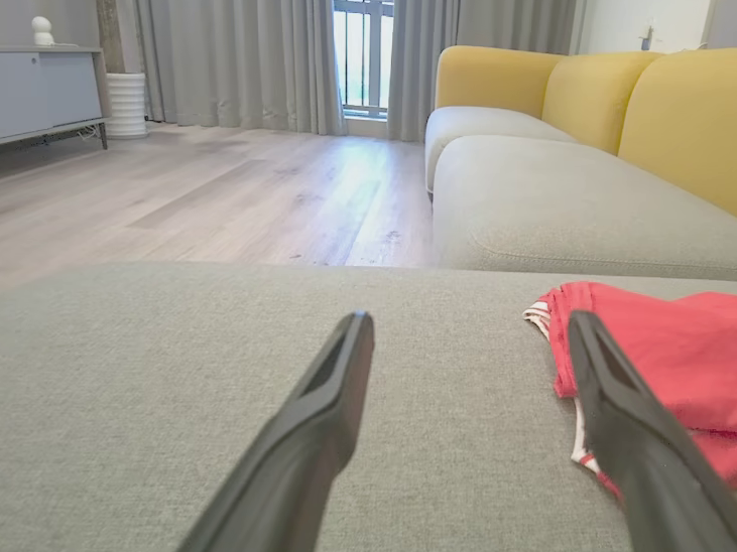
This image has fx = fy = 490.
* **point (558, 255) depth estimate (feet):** 2
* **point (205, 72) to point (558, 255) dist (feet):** 12
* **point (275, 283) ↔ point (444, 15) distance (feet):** 11
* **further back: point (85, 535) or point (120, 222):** point (120, 222)
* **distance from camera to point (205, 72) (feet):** 12
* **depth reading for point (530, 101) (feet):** 9
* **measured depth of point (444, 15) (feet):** 11
